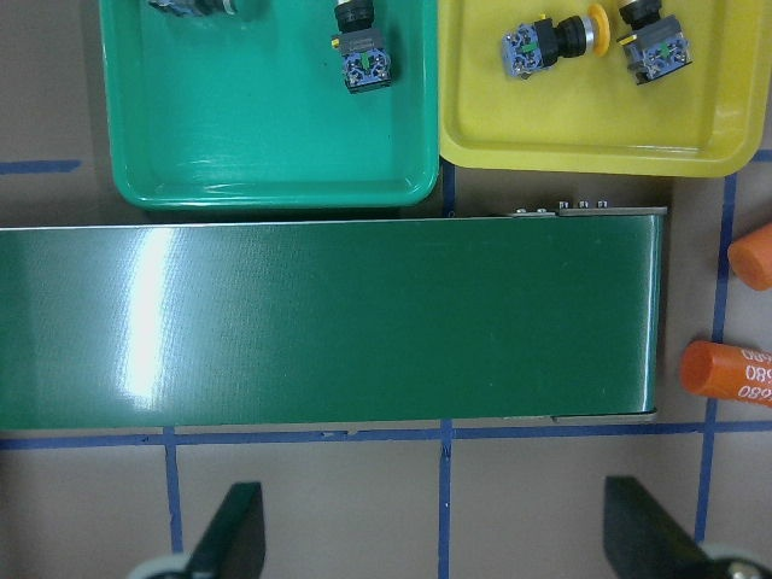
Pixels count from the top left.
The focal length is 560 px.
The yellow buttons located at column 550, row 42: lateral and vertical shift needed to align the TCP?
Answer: 10.8 cm to the right and 21.2 cm up in the gripper's own frame.
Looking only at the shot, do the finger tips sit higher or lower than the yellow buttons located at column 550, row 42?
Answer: In the shot, the finger tips appear lower than the yellow buttons located at column 550, row 42.
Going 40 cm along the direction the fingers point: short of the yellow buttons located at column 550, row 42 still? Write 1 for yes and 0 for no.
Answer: 0
